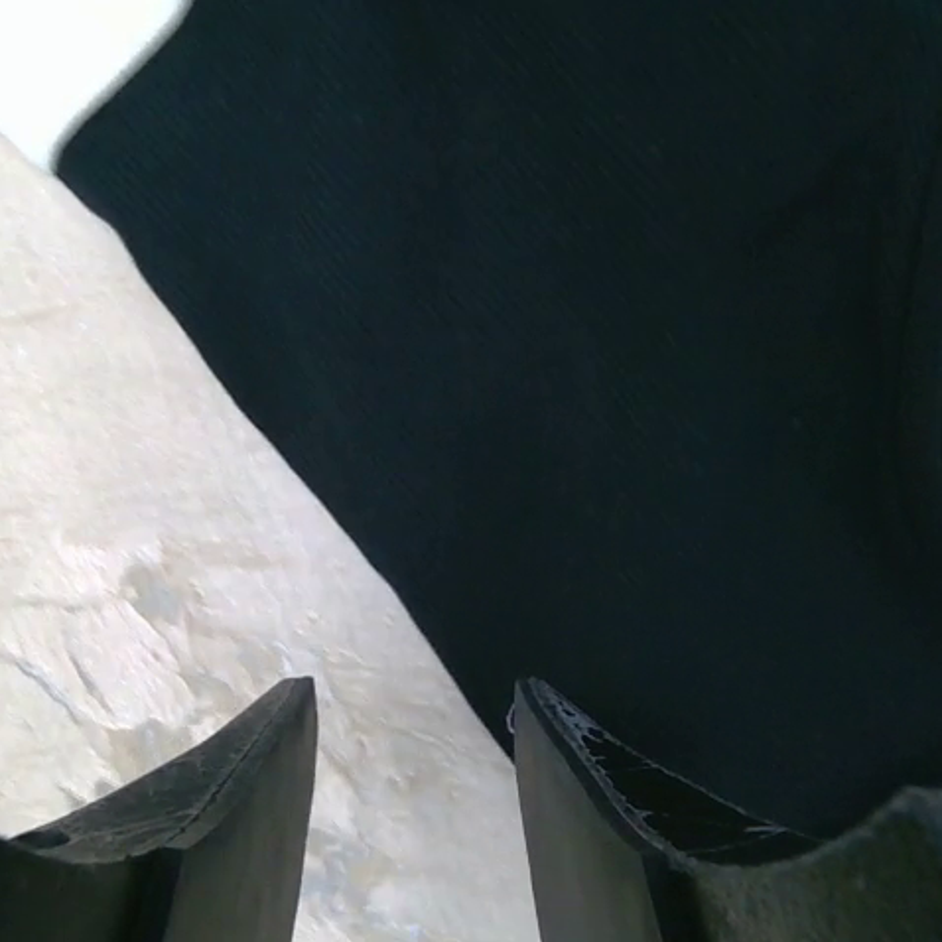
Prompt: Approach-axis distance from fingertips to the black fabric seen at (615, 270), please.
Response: ~2.0 in

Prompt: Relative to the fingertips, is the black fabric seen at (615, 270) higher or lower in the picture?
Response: higher

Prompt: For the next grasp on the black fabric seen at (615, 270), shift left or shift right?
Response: right

